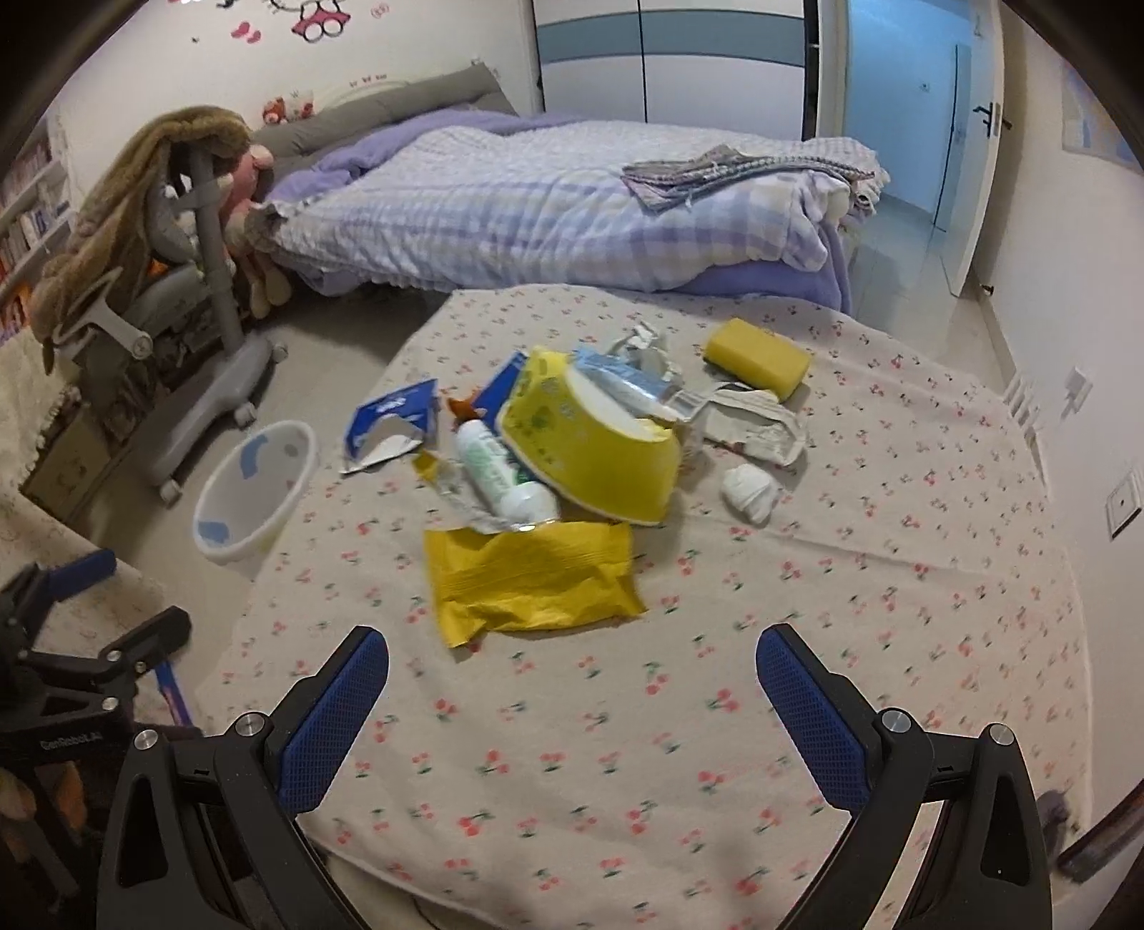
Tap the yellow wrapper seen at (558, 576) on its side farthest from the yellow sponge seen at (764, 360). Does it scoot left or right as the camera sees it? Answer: right
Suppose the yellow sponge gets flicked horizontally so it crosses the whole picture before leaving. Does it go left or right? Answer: left
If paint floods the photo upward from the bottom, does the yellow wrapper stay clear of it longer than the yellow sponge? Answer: no
